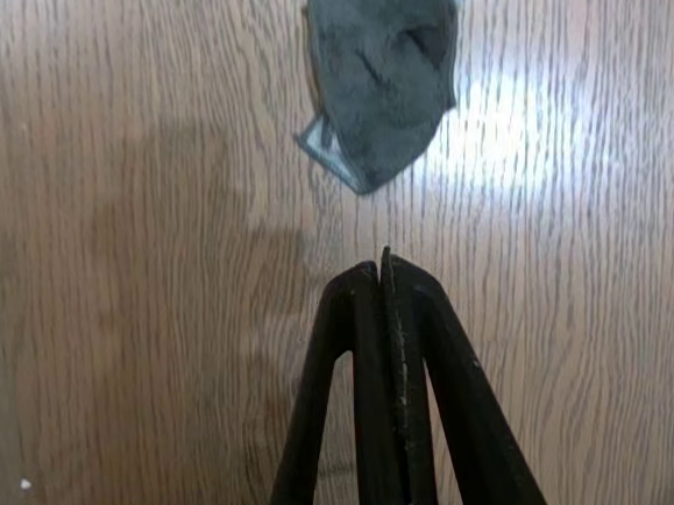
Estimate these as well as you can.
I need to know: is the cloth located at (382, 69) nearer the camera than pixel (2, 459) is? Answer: Yes
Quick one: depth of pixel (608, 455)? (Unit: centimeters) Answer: 54.8 centimeters from the camera.
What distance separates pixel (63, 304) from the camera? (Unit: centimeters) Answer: Close to 53.5 centimeters.
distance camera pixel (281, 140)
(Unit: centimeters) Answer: Roughly 51.9 centimeters.
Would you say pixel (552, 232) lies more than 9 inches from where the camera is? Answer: Yes
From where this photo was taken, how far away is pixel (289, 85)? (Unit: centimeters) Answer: Depth: 51.5 centimeters.
